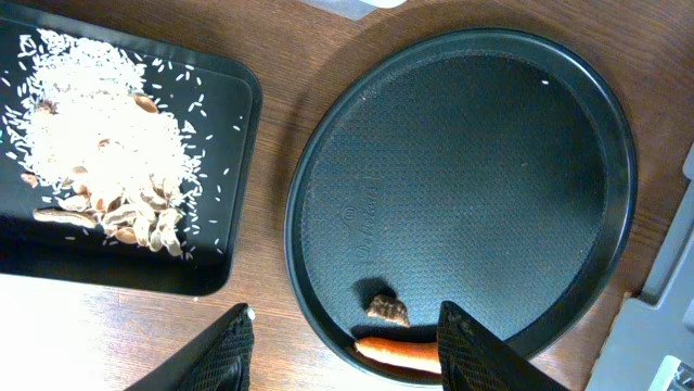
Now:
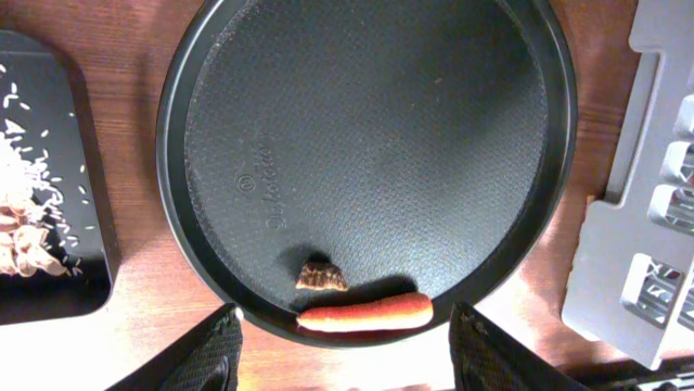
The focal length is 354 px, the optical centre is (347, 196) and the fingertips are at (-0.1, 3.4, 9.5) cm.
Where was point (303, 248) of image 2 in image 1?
[377, 280]
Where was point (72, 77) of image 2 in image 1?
[255, 100]
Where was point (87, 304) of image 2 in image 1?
[192, 288]
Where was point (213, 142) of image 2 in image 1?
[334, 174]
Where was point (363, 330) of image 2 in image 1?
[412, 368]
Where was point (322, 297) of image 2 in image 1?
[386, 328]
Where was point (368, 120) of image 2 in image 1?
[460, 183]
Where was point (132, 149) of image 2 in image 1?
[268, 164]
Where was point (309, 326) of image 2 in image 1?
[365, 353]
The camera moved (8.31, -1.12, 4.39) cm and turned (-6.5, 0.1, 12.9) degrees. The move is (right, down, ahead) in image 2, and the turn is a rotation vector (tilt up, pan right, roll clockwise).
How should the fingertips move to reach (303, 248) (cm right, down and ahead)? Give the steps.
Same point in image 1: (377, 280)
Lens distortion: small
Without the rotation = (377, 280) rotated by (6.5, -0.1, -12.9) degrees = (389, 230)
Disparity in x = 389 − 303 = 86 px
Pixels from centre = 389 − 347 = 42 px
Depth = (focal length × move right − pixels from centre × move ahead) ÷ disparity = (354 × 8.31 − 42 × 4.39) ÷ 86 = (2941.74 − 184.38) ÷ 86 = 2757.36 ÷ 86 = 32.1 cm
Right of the camera = (x − centre x) × depth ÷ focal length = (303 − 347) × 32.1 ÷ 354 = -4.0 cm
Down from the camera = (y − centre y) × depth ÷ focal length = (248 − 196) × 32.1 ÷ 354 = 4.7 cm
Offset = (right, down, depth) − fingertips = (-4.0, 4.7, 32.1) − (-0.1, 3.4, 9.5) = (-3.9, 1.3, 22.6) cm
Between the fingers? no
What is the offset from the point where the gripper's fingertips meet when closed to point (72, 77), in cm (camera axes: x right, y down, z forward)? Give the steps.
Same point in image 1: (255, 100)
Lens distortion: small
Without the rotation = (255, 100) rotated by (6.5, -0.1, -12.9) degrees = (227, 80)
Disparity in x = 227 − 72 = 155 px
Pixels from centre = 227 − 347 = -120 px
Depth = (focal length × move right − pixels from centre × move ahead) ÷ disparity = (354 × 8.31 − (-120) × 4.39) ÷ 155 = (2941.74 − (-526.8)) ÷ 155 = 3468.54 ÷ 155 = 22.4 cm
Right of the camera ≈ -17.7 cm
Down from the camera ≈ -7.6 cm
Offset = (right, down, depth) − fingertips = (-17.7, -7.6, 22.4) − (-0.1, 3.4, 9.5) = (-17.6, -11.0, 12.9) cm
Between the fingers? no
